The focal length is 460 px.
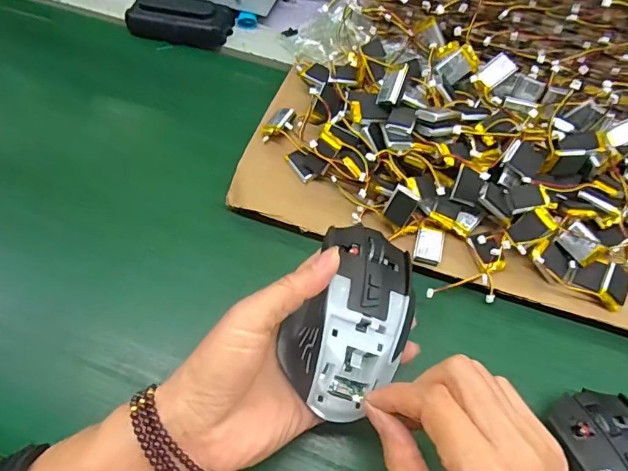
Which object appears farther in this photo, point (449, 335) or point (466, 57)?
point (466, 57)

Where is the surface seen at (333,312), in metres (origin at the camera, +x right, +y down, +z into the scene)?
(0.011, 0.042, 0.255)

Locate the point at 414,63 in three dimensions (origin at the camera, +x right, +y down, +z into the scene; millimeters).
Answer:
(86, -148, 396)

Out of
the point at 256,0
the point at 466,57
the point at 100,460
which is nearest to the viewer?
the point at 100,460

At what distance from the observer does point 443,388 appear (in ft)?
0.705

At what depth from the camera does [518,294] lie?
34.4 cm

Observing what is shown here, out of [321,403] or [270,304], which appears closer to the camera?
[270,304]

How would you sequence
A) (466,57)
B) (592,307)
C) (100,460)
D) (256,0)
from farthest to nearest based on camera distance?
(256,0)
(466,57)
(592,307)
(100,460)

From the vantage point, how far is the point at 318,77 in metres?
0.425

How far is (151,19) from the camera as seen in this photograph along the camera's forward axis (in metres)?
0.488

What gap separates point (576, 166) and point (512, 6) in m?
0.138

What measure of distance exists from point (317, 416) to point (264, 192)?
0.185 m

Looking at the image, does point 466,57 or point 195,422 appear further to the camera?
point 466,57

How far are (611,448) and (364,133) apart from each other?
0.266 meters

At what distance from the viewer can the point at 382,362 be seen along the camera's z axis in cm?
26.3

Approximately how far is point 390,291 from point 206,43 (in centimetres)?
35.3

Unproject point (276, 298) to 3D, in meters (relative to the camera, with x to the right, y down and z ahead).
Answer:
(-0.020, 0.033, 0.242)

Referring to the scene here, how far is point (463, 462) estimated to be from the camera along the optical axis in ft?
0.613

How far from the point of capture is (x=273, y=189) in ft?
1.260

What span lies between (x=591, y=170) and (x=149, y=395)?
35.7cm

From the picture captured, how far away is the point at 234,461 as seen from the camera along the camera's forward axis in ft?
0.783

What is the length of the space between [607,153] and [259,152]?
0.280 m

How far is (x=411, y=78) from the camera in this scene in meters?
0.399
